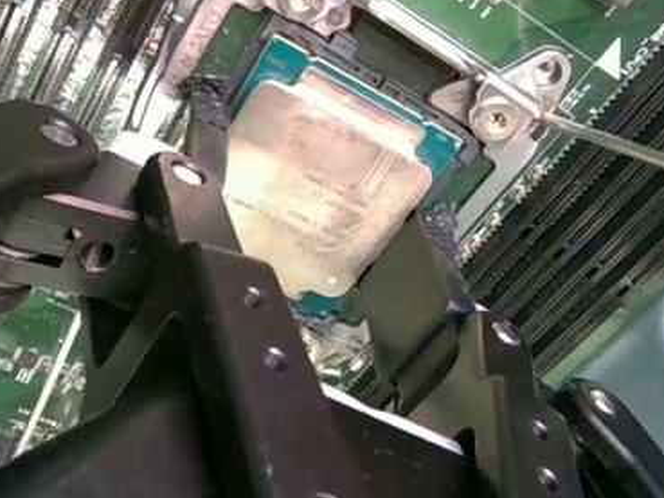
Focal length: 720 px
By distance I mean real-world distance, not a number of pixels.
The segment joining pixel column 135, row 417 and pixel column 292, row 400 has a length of 1.6 cm.
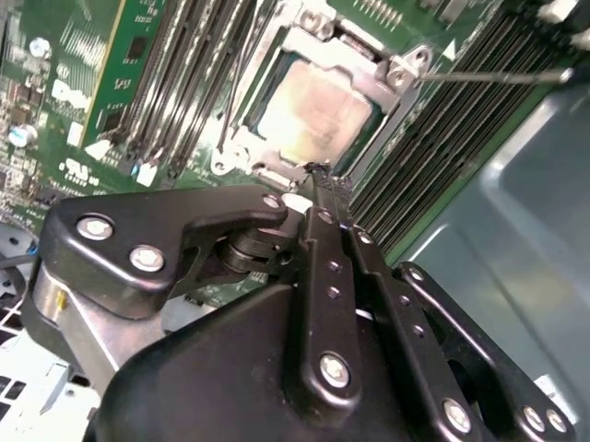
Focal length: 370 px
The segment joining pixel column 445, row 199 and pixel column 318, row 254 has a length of 13.0 cm.
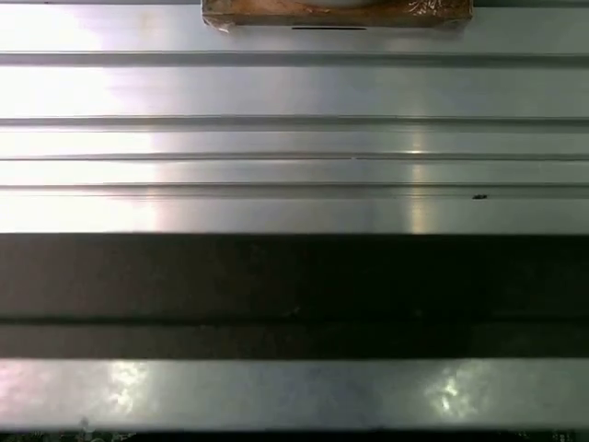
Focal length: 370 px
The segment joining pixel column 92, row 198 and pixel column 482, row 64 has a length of 24.6 cm.
